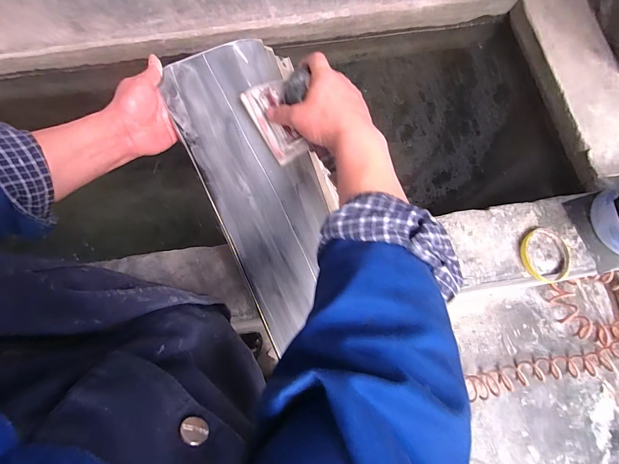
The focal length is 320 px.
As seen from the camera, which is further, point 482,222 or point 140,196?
point 140,196

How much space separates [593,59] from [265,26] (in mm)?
675

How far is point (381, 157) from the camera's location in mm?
298

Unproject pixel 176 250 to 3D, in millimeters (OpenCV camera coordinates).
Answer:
(-235, 33, 562)

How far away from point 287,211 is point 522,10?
0.701 m

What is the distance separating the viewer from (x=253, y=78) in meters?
0.427

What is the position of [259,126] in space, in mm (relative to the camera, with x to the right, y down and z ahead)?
(-64, -137, 414)

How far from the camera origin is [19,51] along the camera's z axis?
2.273 ft

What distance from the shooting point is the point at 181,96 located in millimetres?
423

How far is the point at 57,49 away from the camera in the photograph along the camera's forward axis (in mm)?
700

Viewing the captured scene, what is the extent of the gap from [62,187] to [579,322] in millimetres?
1532

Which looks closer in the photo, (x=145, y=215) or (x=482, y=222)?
(x=482, y=222)

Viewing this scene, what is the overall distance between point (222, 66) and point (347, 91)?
0.618 feet

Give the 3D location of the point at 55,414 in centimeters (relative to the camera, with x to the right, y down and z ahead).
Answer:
(-10.9, 7.8, 13.7)

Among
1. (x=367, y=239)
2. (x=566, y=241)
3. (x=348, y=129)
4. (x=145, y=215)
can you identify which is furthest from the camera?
(x=145, y=215)

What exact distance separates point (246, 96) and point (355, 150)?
0.191 meters

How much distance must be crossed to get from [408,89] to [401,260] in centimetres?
60.2

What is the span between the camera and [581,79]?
61.9 centimetres

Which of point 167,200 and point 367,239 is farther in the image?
point 167,200

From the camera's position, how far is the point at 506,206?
562mm

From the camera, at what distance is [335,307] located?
208 mm

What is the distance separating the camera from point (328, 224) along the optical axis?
0.249m

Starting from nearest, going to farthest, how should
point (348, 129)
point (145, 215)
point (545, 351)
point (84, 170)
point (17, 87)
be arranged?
point (348, 129) → point (84, 170) → point (145, 215) → point (17, 87) → point (545, 351)
